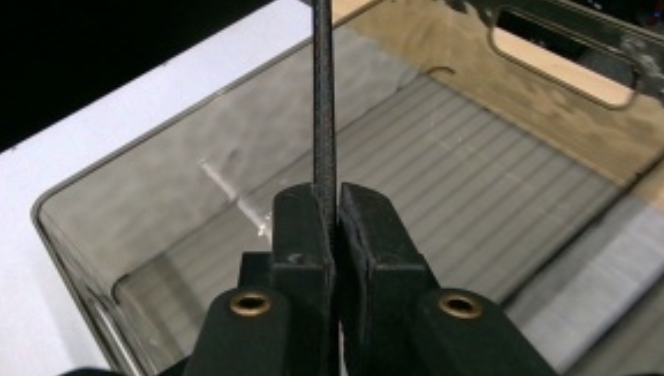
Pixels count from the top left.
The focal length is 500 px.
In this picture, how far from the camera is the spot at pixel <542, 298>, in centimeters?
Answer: Its depth is about 24.2 cm.
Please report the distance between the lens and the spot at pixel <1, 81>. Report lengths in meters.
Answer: Approximately 0.436 m.
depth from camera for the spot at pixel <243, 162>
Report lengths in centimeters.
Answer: The camera is 27.5 cm from the spot at pixel <243, 162>.
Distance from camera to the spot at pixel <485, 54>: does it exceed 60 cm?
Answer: no
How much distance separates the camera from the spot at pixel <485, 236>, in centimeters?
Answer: Close to 26.4 cm.
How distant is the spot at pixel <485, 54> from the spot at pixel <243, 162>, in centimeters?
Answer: About 16.2 cm.
